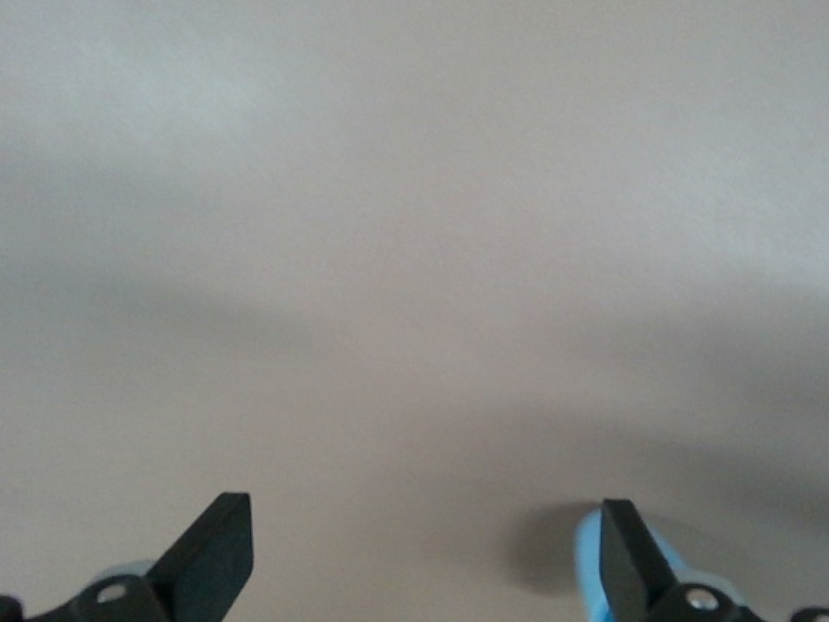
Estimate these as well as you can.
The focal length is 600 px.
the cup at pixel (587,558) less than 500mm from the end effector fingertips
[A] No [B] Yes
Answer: B
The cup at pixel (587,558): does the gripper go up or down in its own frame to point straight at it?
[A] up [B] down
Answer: B
